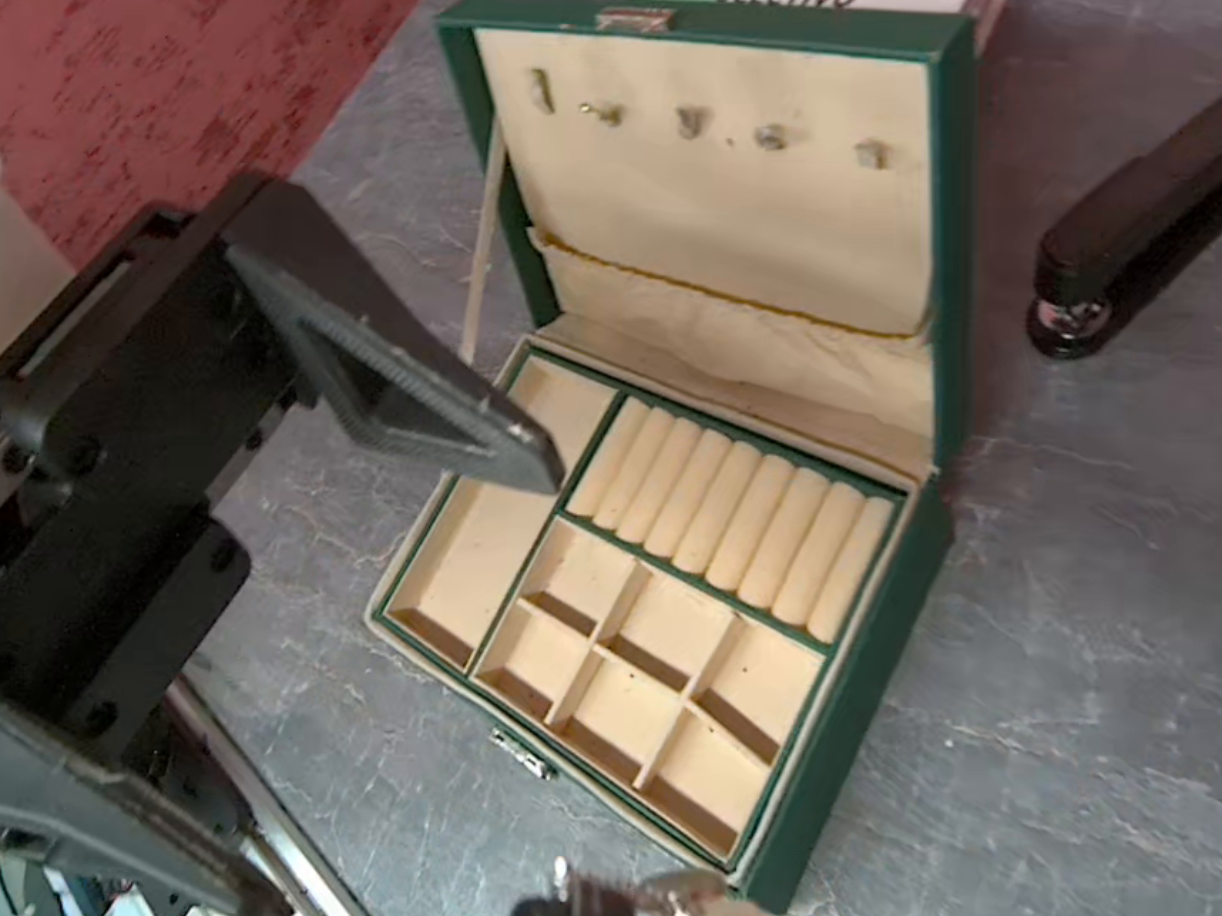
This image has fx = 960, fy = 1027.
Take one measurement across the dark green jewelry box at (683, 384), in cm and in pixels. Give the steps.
Actual span ≈ 29.6 cm
Opposite edges: (632, 818), (728, 4)
Span in pixels = sqrt((728 - 632)^2 + (818 - 4)^2) = 820 px
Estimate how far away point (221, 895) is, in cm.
14.6
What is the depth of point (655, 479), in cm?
45.1
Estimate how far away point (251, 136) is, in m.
0.831
